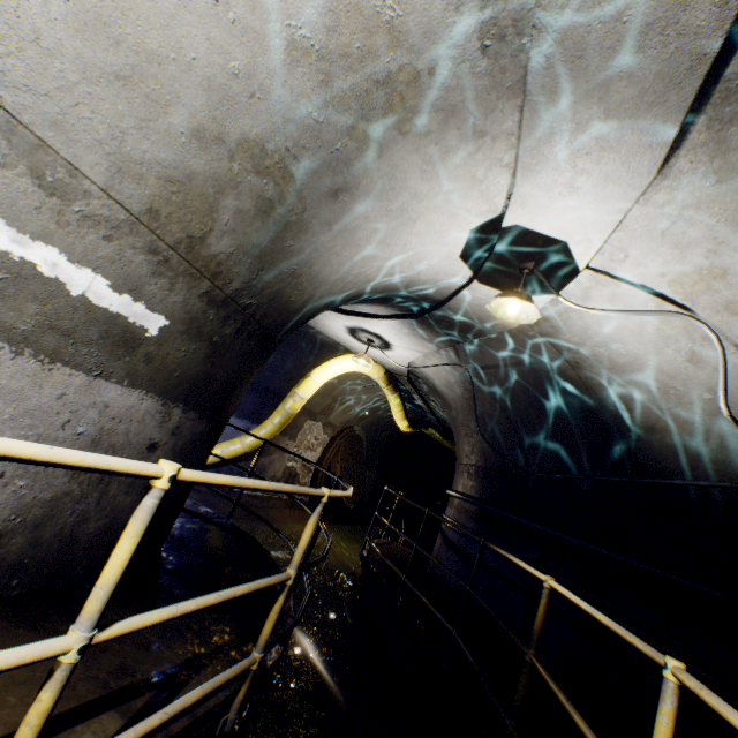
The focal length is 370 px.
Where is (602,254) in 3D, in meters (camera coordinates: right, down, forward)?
(1.98, -0.97, 3.13)

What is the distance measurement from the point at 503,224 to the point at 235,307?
233 centimetres

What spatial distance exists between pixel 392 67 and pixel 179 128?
125 centimetres

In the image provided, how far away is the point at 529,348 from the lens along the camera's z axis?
4.96 m

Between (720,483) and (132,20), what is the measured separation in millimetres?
4829

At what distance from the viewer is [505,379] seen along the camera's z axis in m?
5.79

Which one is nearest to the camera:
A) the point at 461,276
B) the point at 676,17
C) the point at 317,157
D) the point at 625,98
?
the point at 676,17

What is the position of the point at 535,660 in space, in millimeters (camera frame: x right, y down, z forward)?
(1132, 1979, 2508)

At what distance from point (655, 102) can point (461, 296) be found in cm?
264

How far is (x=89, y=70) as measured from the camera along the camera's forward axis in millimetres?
1654

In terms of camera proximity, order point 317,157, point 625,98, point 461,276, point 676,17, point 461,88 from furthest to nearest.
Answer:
1. point 461,276
2. point 317,157
3. point 461,88
4. point 625,98
5. point 676,17

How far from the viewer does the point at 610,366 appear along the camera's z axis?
3.98m

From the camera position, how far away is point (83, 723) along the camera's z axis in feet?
5.31

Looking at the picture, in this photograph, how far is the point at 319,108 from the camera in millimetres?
2244

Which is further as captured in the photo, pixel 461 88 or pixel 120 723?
pixel 461 88

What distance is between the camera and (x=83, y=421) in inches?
88.8

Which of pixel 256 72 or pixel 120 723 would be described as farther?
pixel 256 72

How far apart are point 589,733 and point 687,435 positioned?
266 cm

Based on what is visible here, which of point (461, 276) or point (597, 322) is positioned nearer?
point (597, 322)

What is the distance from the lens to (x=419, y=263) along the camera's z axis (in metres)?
3.91

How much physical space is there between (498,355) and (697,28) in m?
4.19

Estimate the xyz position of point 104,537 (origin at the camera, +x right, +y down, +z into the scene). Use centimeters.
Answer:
(-188, 120, 262)

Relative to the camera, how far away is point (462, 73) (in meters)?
2.17
